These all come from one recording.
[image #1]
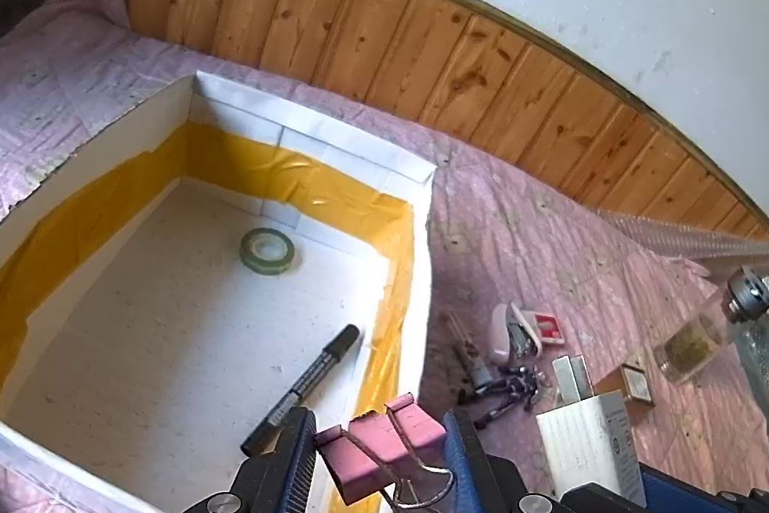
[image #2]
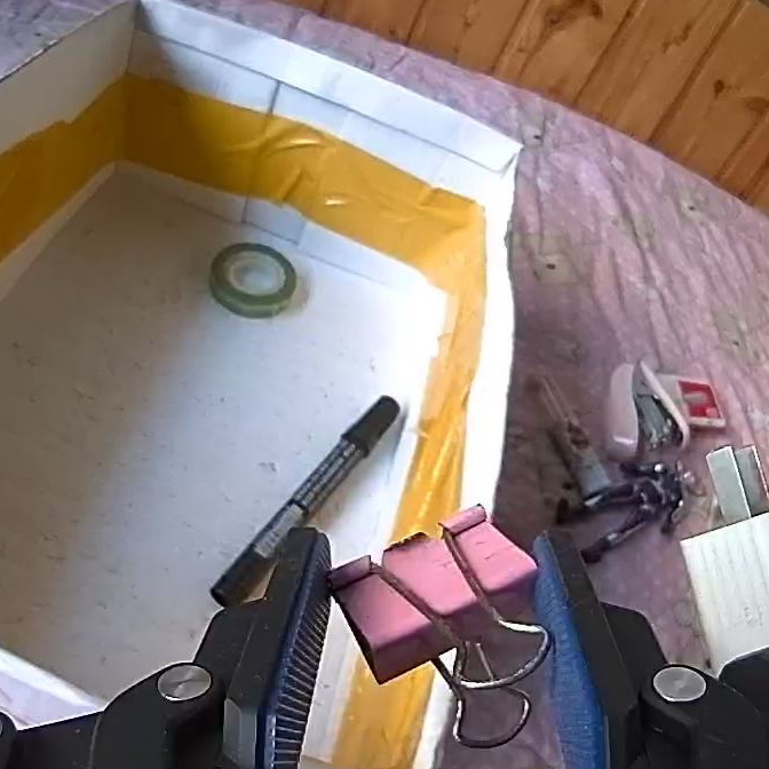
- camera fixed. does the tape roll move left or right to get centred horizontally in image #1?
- Right.
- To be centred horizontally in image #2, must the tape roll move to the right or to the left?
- Right.
